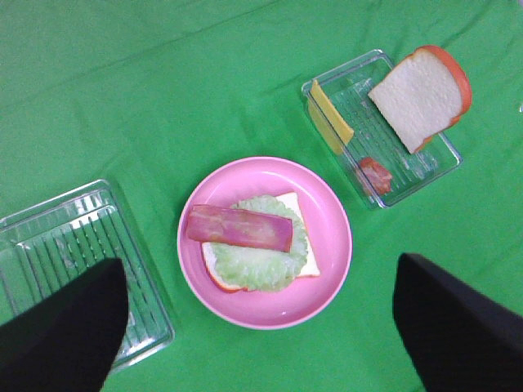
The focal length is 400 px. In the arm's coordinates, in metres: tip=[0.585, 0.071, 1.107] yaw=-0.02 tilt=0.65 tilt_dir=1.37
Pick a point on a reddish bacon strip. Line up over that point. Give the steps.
Reddish bacon strip: pixel (211, 224)
Spot straight below the gripper: (208, 290)
Gap right in the picture ≈ -0.001 m
Gap up in the picture ≈ 0.075 m
Picture right, in the arm's axes = (cos(yaw), sin(yaw)) = (cos(-0.02), sin(-0.02)) = (1.000, -0.020)
Picture up, in the arm's axes = (-sin(yaw), cos(yaw)) = (0.020, 1.000)
Move = gap right * picture right + gap up * picture up = -0.001 * (1.000, -0.020) + 0.075 * (0.020, 1.000) = (0.001, 0.075) m
New position = tip + move = (0.585, 0.071) + (0.001, 0.075) = (0.586, 0.146) m
Distance to move = sqrt(0.001^2 + 0.075^2) = 0.075 m
Lined up to begin with (within 0.02 m)? 0.075 >= 0.02, so no
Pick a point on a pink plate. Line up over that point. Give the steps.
Pink plate: pixel (243, 179)
Spot straight below the gripper: (208, 290)
Gap right in the picture ≈ 0.038 m
Gap up in the picture ≈ 0.137 m
Picture right, in the arm's axes = (cos(yaw), sin(yaw)) = (cos(-0.02), sin(-0.02)) = (1.000, -0.020)
Picture up, in the arm's axes = (-sin(yaw), cos(yaw)) = (0.020, 1.000)
Move = gap right * picture right + gap up * picture up = 0.038 * (1.000, -0.020) + 0.137 * (0.020, 1.000) = (0.041, 0.136) m
New position = tip + move = (0.585, 0.071) + (0.041, 0.136) = (0.626, 0.207) m
Distance to move = sqrt(0.041^2 + 0.136^2) = 0.142 m
Lined up to begin with (within 0.02 m)? 0.142 >= 0.02, so no
